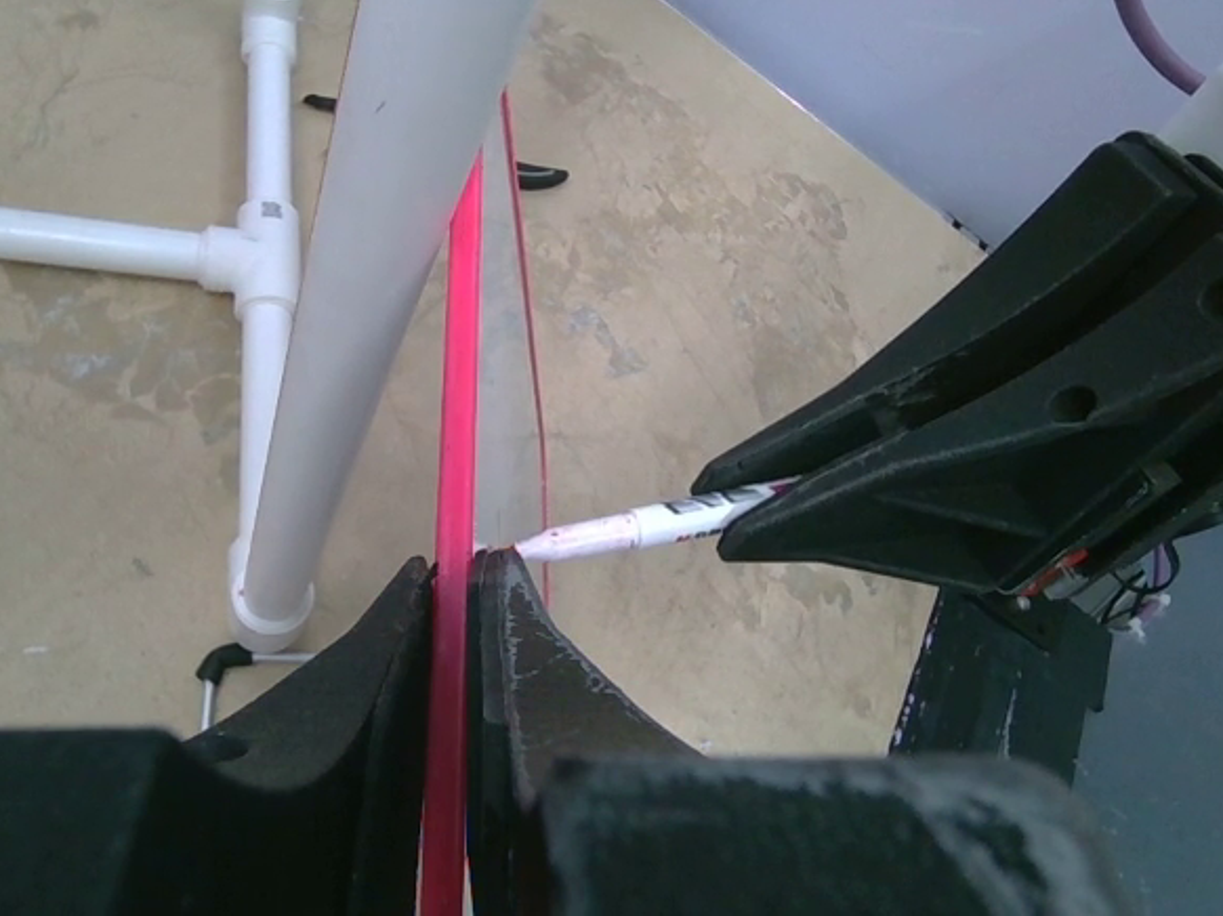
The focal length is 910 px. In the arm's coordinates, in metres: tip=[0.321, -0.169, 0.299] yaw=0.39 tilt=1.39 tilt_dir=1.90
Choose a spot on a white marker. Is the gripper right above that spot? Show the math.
White marker: at (688, 517)
Spot straight below the gripper: (282, 806)
Error right in the picture ≈ 0.062 m
Error up in the picture ≈ 0.033 m
Picture right, in the arm's axes = (cos(yaw), sin(yaw)) = (cos(0.39), sin(0.39)) = (0.925, 0.380)
Picture up, in the arm's axes = (-sin(yaw), cos(yaw)) = (-0.380, 0.925)
Move = error right × picture right + error up × picture up = 0.062 × (0.925, 0.380) + 0.033 × (-0.380, 0.925) = (0.045, 0.054) m
New position = tip + move = (0.321, -0.169) + (0.045, 0.054) = (0.366, -0.115) m
Distance to move = √(0.045² + 0.054²) = 0.070 m
Lined up (within 0.02 m)? 0.070 ≥ 0.02, so no
